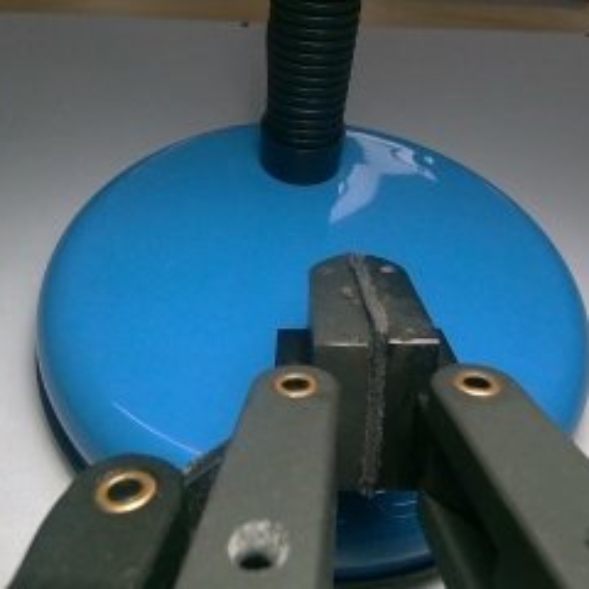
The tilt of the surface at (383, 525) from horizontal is 43 degrees.
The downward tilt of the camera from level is 48 degrees.
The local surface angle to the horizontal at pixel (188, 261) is 1 degree.
